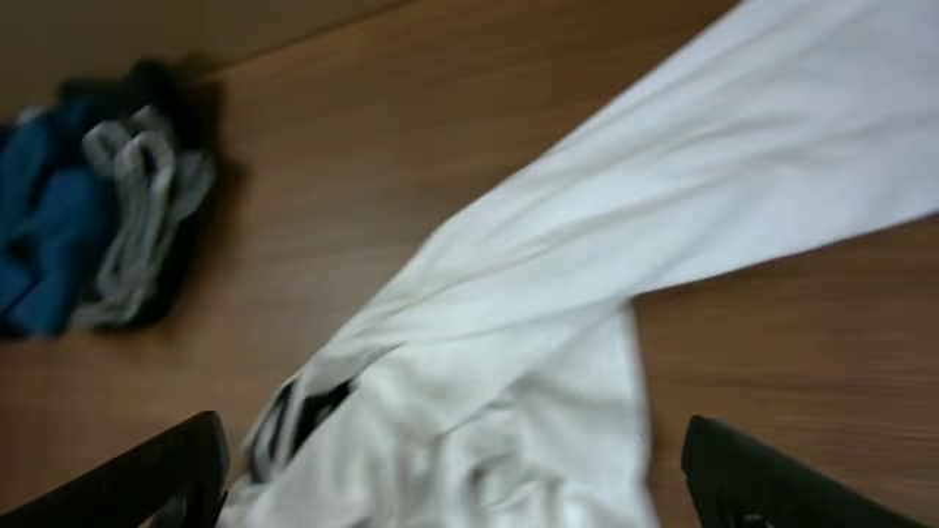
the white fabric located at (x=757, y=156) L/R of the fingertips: right
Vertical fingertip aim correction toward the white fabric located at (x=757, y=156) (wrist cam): up
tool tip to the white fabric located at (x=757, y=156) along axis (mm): 197
